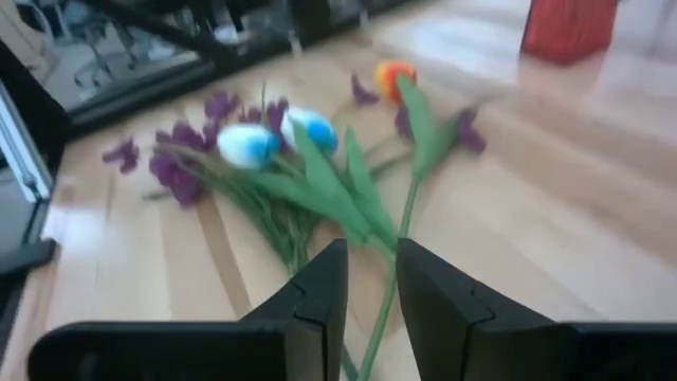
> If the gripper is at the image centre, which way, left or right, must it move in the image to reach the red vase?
Right
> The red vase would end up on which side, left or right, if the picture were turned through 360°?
Right
